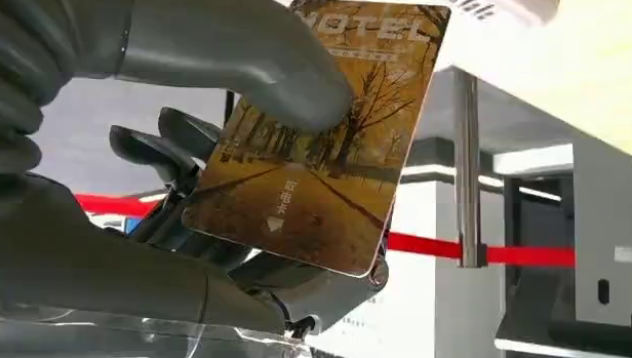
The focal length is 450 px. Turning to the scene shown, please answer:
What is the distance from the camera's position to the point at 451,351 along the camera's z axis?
121.41 inches

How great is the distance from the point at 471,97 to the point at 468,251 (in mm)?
477

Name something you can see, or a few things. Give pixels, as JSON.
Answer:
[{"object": "golden hotel card", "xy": [339, 201]}]

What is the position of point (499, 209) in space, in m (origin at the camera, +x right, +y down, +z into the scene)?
(1.503, 0.253, 3.552)

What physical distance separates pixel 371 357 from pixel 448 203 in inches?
49.67

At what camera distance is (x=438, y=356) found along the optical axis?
2972 mm

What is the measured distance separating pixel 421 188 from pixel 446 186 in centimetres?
18.3

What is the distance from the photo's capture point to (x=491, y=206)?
3.492 metres

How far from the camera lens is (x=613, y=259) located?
847 mm

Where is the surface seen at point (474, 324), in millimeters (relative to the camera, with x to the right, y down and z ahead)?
(1202, 1105, 3297)

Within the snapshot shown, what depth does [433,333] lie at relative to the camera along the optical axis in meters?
2.946

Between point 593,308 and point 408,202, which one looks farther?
point 408,202

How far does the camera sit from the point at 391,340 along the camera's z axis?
315.3cm

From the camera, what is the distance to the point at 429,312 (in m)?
2.990

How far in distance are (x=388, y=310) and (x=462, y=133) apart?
2.163 metres

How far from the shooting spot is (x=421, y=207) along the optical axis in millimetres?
3129
